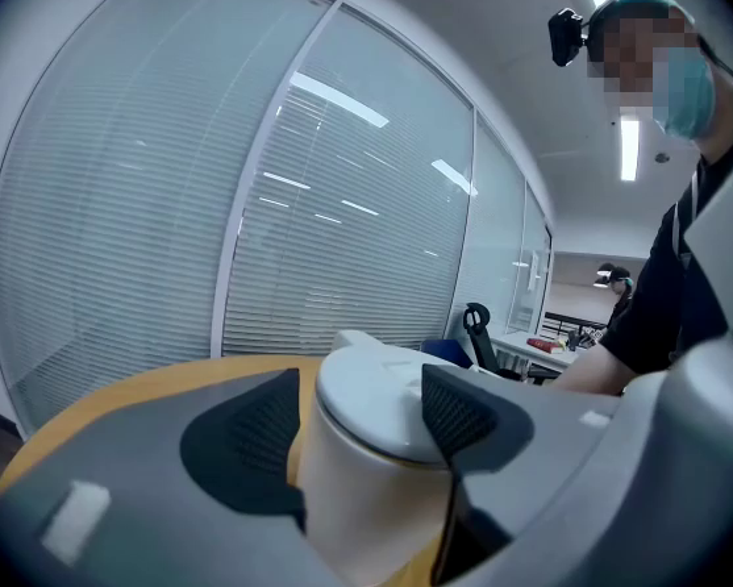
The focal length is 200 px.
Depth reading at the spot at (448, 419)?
About 0.073 meters from the camera.
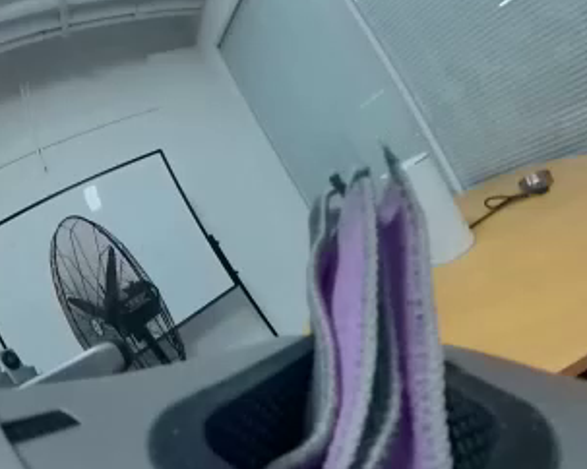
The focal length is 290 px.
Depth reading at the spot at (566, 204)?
About 0.481 meters from the camera.
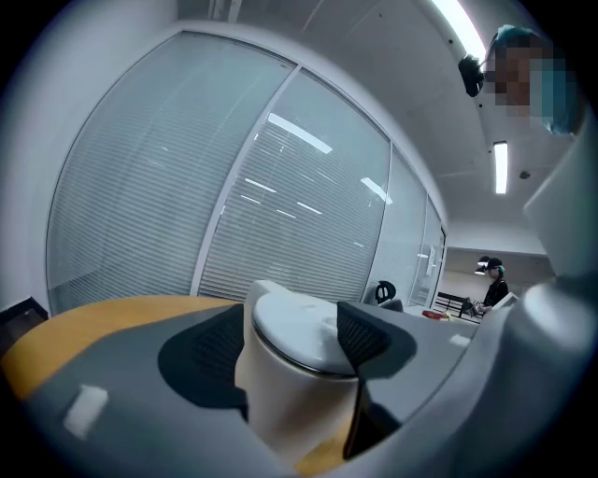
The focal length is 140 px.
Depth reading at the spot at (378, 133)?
About 1.038 meters from the camera.
